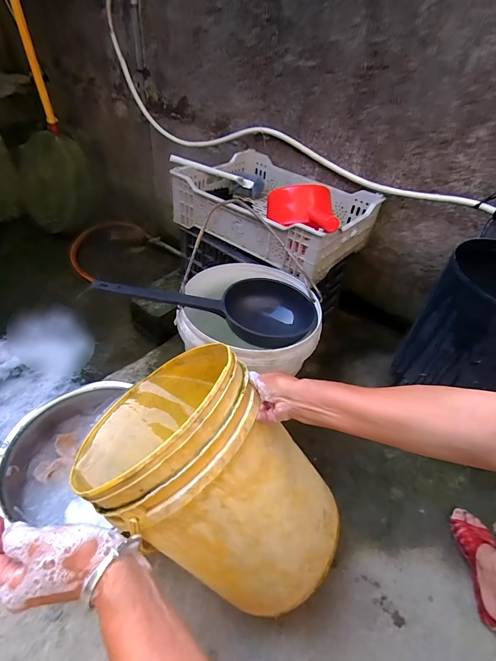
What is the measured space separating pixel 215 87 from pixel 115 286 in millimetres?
1022

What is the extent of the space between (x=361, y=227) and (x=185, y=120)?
2.715 feet

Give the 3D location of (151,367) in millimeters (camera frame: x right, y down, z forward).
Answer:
(-295, 113, 1047)

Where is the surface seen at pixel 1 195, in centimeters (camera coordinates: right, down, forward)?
(-136.7, -75.0, 190.2)

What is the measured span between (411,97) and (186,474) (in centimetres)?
104.5

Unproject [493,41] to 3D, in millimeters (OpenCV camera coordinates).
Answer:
(535, -629, 745)

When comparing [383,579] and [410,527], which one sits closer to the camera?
[383,579]

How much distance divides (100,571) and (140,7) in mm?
1620

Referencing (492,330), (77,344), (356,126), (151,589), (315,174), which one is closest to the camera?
(151,589)

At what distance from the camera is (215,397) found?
44.6 centimetres

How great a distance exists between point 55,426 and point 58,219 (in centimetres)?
119.7

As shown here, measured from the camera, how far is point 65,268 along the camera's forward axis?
1.61 m

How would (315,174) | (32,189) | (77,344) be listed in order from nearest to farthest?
(315,174) < (77,344) < (32,189)

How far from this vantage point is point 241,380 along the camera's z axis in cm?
50.3

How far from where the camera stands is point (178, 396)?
69.6 cm

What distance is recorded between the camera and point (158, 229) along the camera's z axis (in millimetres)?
1869

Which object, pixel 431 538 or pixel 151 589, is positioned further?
pixel 431 538

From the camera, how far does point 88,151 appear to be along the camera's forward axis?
70.96 inches

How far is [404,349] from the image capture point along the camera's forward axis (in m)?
0.95

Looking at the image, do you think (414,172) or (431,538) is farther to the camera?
(414,172)

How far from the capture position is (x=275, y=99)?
1.03m

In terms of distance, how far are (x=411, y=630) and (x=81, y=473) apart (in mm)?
676

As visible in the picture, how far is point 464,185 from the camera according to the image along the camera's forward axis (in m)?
0.93
